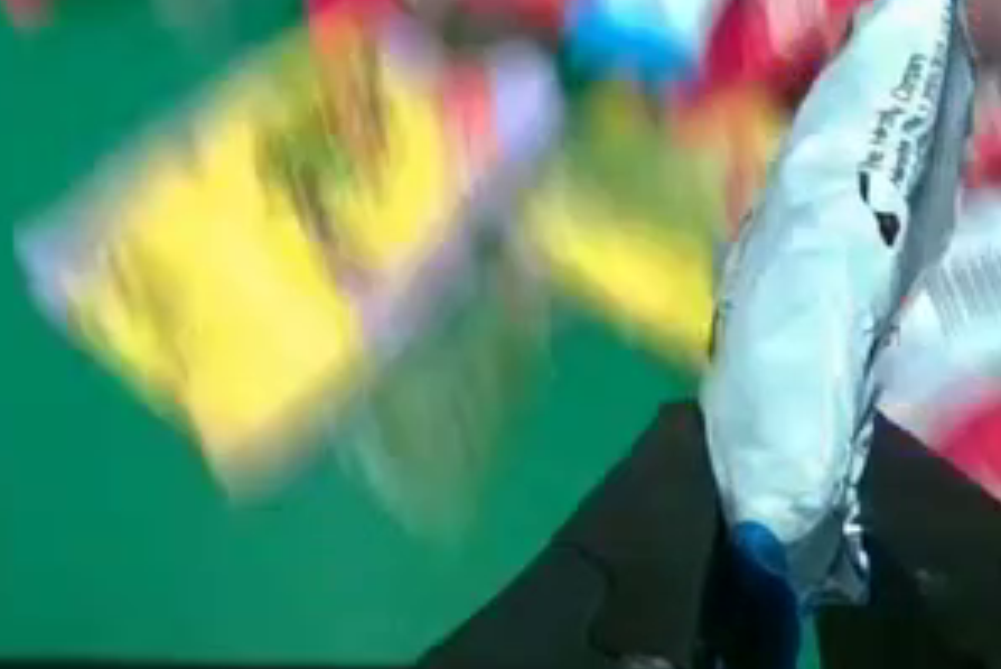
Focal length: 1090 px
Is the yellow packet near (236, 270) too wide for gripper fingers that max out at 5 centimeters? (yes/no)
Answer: yes
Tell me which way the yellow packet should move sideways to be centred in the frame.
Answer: right
